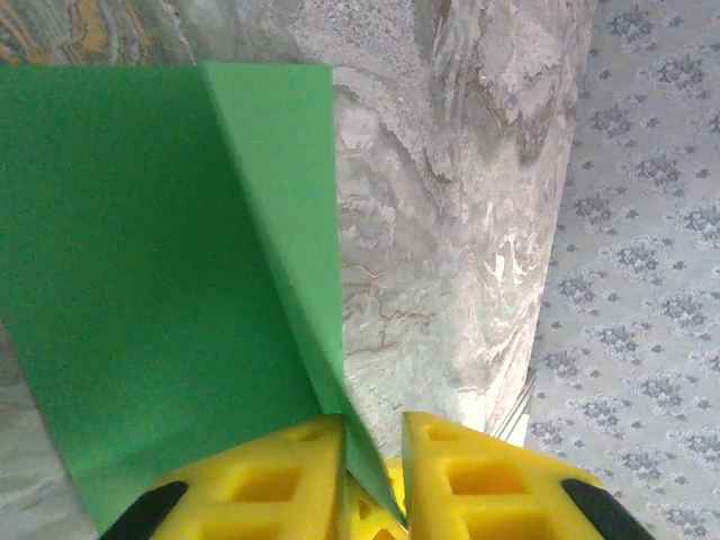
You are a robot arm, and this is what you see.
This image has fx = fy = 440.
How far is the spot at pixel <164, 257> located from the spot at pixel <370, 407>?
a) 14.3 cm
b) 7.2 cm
a) 14.3 cm

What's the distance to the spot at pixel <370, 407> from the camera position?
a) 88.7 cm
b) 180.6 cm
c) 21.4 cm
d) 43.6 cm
c) 21.4 cm

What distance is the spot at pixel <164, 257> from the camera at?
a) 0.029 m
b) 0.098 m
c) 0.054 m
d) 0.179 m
b) 0.098 m

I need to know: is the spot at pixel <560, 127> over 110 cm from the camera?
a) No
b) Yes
a) No

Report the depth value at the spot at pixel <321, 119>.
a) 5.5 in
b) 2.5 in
a) 5.5 in

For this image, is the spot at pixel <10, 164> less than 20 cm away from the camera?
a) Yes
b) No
a) Yes

